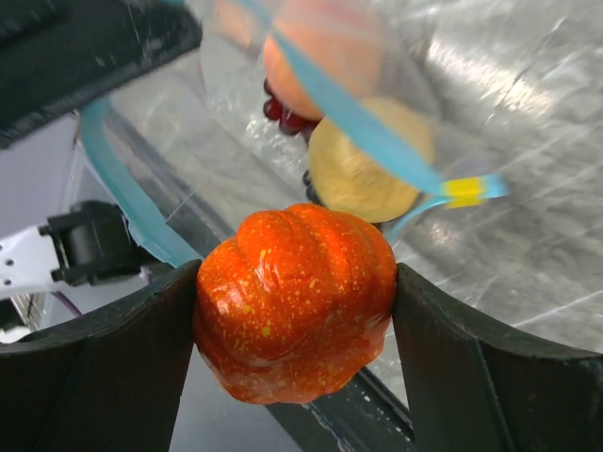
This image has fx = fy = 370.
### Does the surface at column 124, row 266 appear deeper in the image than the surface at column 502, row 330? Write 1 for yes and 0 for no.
1

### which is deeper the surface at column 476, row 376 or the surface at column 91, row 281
The surface at column 91, row 281

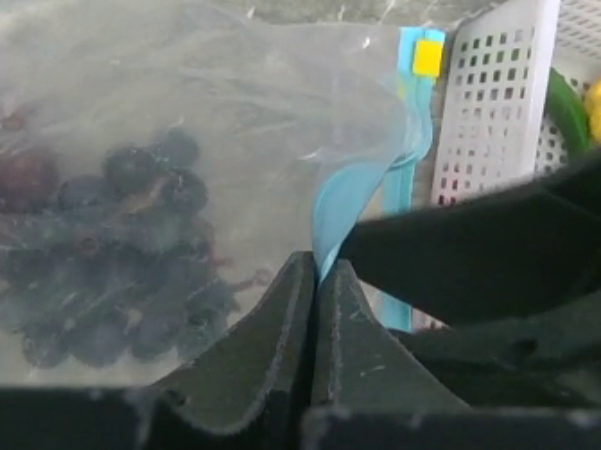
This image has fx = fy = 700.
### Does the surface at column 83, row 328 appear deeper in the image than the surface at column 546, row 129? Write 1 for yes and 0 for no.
0

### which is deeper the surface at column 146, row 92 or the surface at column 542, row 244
The surface at column 146, row 92

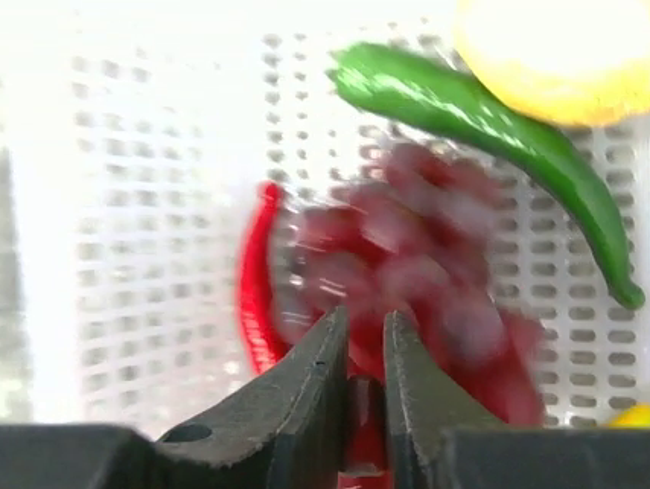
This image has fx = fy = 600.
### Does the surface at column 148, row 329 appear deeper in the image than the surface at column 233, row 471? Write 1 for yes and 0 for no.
1

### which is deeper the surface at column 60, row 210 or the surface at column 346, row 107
The surface at column 346, row 107

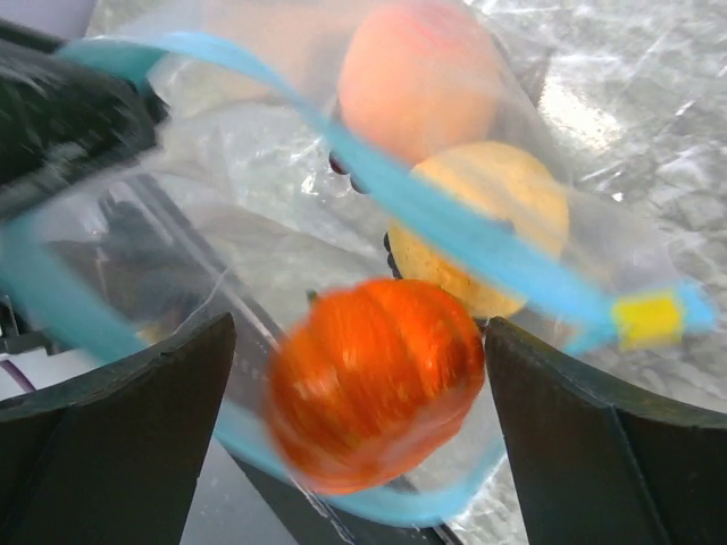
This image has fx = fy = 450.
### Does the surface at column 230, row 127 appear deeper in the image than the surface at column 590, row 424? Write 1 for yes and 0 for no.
1

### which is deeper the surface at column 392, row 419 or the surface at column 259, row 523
The surface at column 259, row 523

